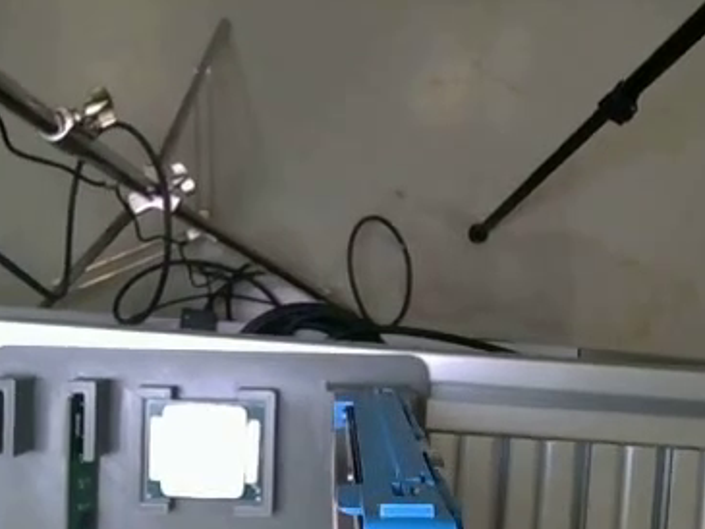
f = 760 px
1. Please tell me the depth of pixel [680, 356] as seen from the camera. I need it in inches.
Its depth is about 48.4 inches.
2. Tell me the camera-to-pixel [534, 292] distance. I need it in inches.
Maybe 48.4 inches.
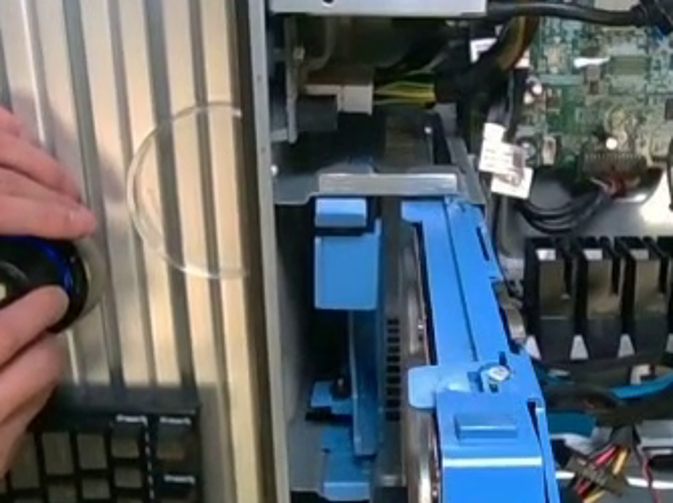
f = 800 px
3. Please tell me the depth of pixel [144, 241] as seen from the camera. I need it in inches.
Its depth is about 17.4 inches.
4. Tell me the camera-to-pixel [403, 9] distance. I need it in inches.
Maybe 8.9 inches.
